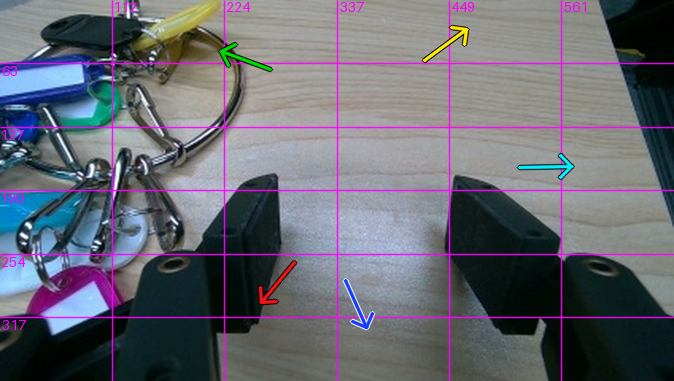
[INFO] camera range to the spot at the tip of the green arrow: 152 millimetres.
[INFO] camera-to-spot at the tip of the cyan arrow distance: 126 millimetres.
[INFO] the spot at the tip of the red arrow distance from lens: 78 millimetres.
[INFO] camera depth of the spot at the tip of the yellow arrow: 161 millimetres.
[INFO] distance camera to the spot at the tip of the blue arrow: 100 millimetres.
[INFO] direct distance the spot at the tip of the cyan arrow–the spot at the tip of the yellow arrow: 79 millimetres.
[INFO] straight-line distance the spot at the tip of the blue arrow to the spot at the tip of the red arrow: 37 millimetres.
